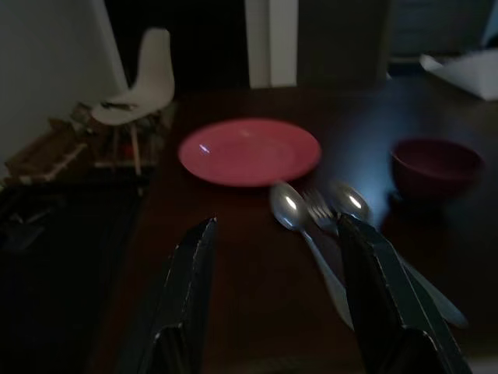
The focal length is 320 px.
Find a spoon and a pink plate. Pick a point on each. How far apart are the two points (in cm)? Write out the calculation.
Spoon: at (289, 209), depth ≈ 33.6 cm
Pink plate: at (246, 152), depth ≈ 48.8 cm
Offset in the image plane ≈ 9.1 cm
Depth offset = 48.8 − 33.6 = 15.2 cm
Total distance = √(offset in the image plane² + depth offset²) = √(9.1² + 15.2²) = 17.7 cm
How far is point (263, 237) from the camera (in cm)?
32.5
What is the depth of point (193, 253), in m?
0.08
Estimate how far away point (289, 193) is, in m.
0.35
